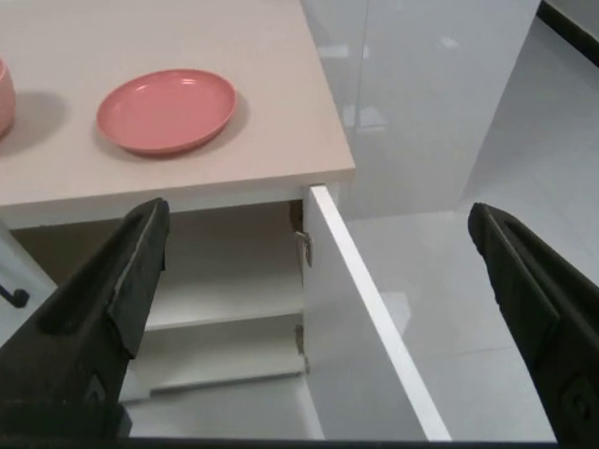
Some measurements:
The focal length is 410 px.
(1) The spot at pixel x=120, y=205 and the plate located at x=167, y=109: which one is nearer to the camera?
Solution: Should be the spot at pixel x=120, y=205.
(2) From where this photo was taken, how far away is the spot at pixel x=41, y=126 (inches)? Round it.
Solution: It's about 20 in away.
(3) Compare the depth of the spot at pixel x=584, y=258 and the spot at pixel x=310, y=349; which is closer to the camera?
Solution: The spot at pixel x=310, y=349 is nearer the lens.
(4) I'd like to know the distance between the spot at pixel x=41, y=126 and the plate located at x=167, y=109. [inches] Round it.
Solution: I'd say 6 in.
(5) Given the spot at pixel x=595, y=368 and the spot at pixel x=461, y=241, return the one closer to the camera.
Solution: The spot at pixel x=595, y=368, I think.
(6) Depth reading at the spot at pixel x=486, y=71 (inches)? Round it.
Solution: I'd estimate 44 in.
